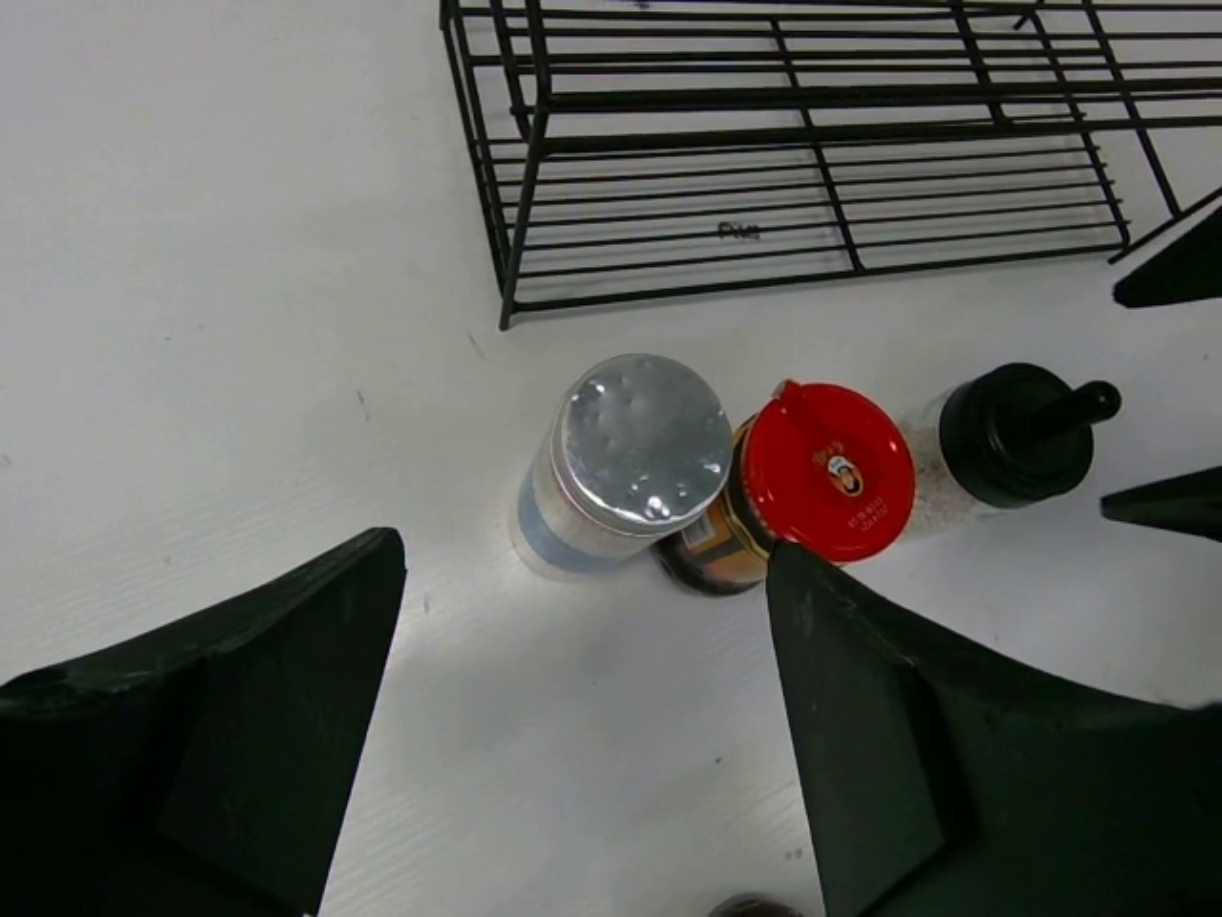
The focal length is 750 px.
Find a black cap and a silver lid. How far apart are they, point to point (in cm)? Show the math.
Black cap: at (1016, 434), depth ≈ 31.3 cm
Silver lid: at (642, 438), depth ≈ 23.6 cm
Difference in the image plane ≈ 16.1 cm
Depth difference = 31.3 − 23.6 = 7.7 cm
Distance = √(difference in the image plane² + depth difference²) = √(16.1² + 7.7²) = 17.8 cm
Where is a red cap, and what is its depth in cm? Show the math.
Location: (829, 478)
Opposite edges: (749, 435), (911, 507)
Apparent span = √((911 − 749)² + (507 − 435)²) = 177 px
Actual span ≈ 6.5 cm
Distance from the camera = focal length × actual span ÷ apparent span = 750 × 6.5 ÷ 177 = 27.5 cm
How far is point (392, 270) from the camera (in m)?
0.388
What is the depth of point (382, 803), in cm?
32.3
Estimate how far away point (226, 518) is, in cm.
33.9
